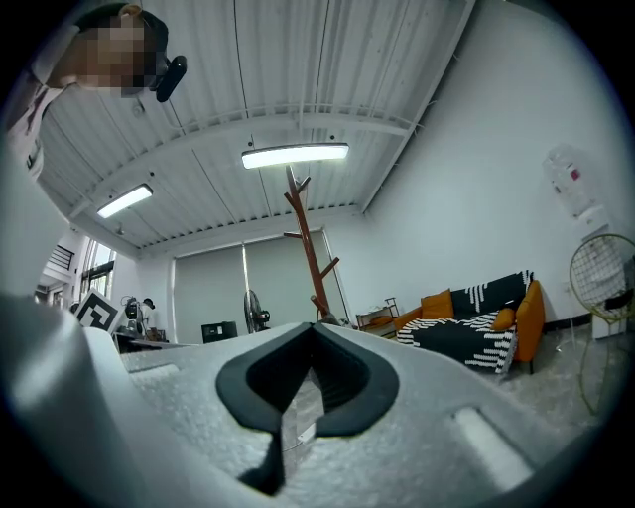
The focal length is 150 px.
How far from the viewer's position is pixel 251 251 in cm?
290.2

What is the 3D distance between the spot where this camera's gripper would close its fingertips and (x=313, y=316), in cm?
269.5

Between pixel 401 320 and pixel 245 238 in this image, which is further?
pixel 245 238

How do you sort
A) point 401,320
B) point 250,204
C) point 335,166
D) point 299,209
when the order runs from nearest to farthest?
point 299,209, point 401,320, point 335,166, point 250,204

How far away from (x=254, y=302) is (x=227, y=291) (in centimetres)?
116.6

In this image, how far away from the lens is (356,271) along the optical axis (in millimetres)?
2752

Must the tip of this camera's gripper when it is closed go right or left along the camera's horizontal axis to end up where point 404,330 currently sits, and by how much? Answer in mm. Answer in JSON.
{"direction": "right", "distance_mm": 1176}

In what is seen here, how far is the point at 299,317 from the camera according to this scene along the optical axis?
2.53 m

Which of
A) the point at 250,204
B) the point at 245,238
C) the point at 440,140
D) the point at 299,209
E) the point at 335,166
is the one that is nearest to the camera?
the point at 299,209

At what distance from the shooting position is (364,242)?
2987mm

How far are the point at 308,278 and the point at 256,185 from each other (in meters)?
1.85

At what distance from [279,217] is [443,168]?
280.1 cm

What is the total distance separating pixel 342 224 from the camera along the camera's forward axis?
122.21 inches

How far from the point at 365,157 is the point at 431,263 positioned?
1.86 metres

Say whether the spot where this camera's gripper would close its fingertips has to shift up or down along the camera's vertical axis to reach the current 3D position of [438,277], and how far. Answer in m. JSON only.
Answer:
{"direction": "down", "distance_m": 0.293}

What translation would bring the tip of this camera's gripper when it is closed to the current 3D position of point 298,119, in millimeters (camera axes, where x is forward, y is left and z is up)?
(1094, 177, 1374)

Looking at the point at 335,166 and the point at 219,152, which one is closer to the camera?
the point at 219,152

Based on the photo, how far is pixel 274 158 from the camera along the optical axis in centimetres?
136.5

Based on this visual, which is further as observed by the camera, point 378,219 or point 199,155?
point 378,219

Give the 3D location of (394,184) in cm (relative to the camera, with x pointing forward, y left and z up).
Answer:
(222.9, -130.2, 114.6)

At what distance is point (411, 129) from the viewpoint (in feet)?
4.66

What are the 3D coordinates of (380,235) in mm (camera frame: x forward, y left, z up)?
(2910, -1298, 340)

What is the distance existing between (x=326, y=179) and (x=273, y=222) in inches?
52.63

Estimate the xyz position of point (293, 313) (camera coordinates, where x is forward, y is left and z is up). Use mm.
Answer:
(2555, 419, -1085)

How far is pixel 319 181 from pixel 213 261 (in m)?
2.58

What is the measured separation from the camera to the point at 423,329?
1454 mm

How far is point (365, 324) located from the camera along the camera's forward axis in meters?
2.30
